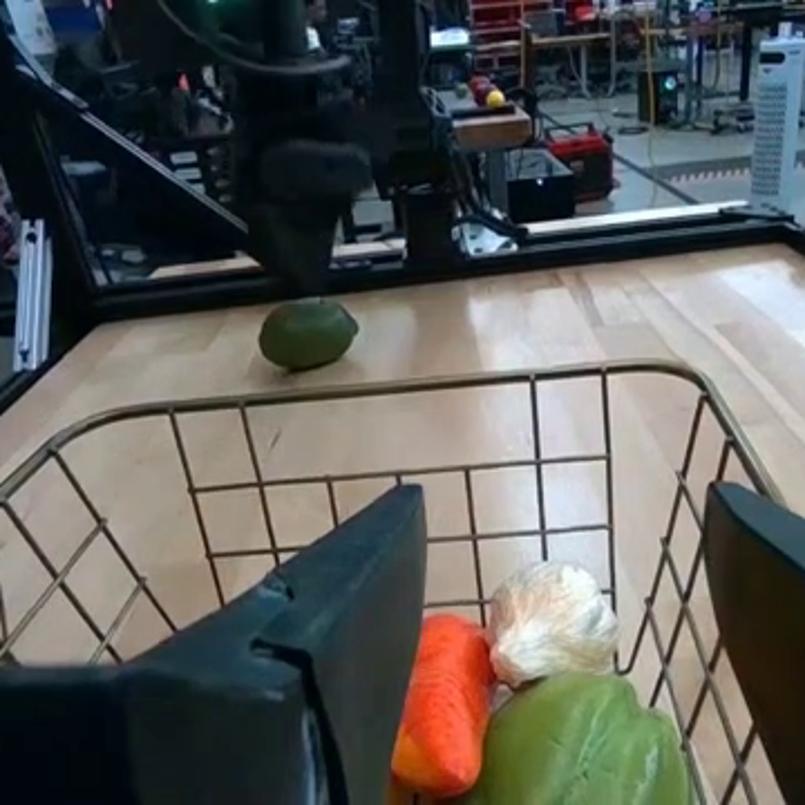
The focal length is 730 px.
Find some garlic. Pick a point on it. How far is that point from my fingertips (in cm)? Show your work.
Where the fingertips would meet: at (567, 531), depth ~ 10.9 cm
Garlic: at (555, 622), depth ~ 21.1 cm
Ahead = object depth - fingertip depth = 21.1 - 10.9 = 10.2 cm
Right of the fingertips ~ 0.7 cm
Down from the fingertips ~ 4.4 cm
Total distance = sqrt(ahead**2 + right**2 + down**2) = sqrt(10.2**2 + 0.7**2 + 4.4**2) = 11.1 cm
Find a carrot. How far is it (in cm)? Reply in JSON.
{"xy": [437, 759], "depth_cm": 16.9}
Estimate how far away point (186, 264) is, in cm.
81.7
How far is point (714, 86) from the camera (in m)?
4.251
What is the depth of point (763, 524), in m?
0.088
